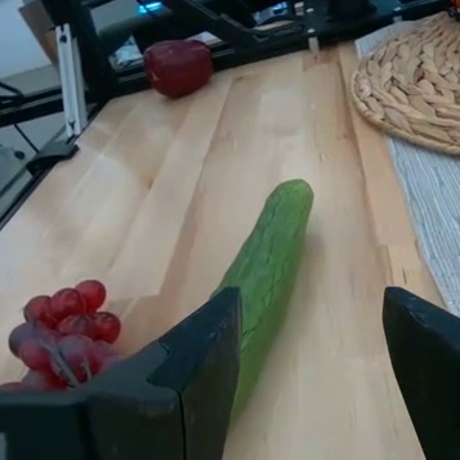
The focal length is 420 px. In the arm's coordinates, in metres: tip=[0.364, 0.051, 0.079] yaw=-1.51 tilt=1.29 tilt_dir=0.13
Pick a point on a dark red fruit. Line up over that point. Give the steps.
Dark red fruit: at (68, 306)
Spot straight below the gripper: (361, 455)
Gap right in the image ≈ -0.136 m
Gap up in the image ≈ 0.071 m
Image right, in the arm's axes = (cos(yaw), sin(yaw)) = (cos(-1.51), sin(-1.51)) = (0.061, -0.998)
Image up, in the arm's axes = (-sin(yaw), cos(yaw)) = (0.998, 0.061)
Move = gap right * image right + gap up * image up = -0.136 * (0.061, -0.998) + 0.071 * (0.998, 0.061) = (0.063, 0.140) m
Target = tip + move = (0.364, 0.051) + (0.063, 0.140) = (0.427, 0.191) m
Length of the move = sqrt(0.063^2 + 0.140^2) = 0.154 m
Already lined up (within 0.02 m)? 0.154 >= 0.02, so no
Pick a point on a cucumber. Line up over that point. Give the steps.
Cucumber: at (260, 273)
Spot straight below the gripper: (361, 455)
Gap right in the image ≈ -0.035 m
Gap up in the image ≈ 0.079 m
Image right, in the arm's axes = (cos(yaw), sin(yaw)) = (cos(-1.51), sin(-1.51)) = (0.061, -0.998)
Image up, in the arm's axes = (-sin(yaw), cos(yaw)) = (0.998, 0.061)
Move = gap right * image right + gap up * image up = -0.035 * (0.061, -0.998) + 0.079 * (0.998, 0.061) = (0.077, 0.040) m
Target = tip + move = (0.364, 0.051) + (0.077, 0.040) = (0.441, 0.091) m
Length of the move = sqrt(0.077^2 + 0.040^2) = 0.087 m
Already lined up (within 0.02 m)? 0.087 >= 0.02, so no
